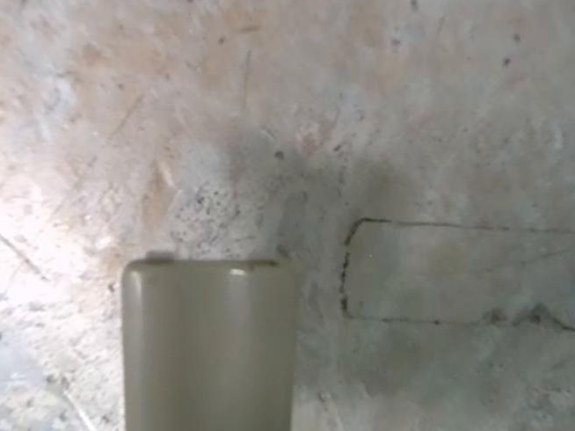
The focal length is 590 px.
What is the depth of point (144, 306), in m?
0.079
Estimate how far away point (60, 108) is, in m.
0.102
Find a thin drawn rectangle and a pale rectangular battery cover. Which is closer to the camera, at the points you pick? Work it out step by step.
Thin drawn rectangle: pixel (499, 276), depth ≈ 10.7 cm
Pale rectangular battery cover: pixel (207, 377), depth ≈ 8.1 cm
Compare the depths: 8.1 < 10.7
Answer: pale rectangular battery cover
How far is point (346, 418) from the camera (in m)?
0.117
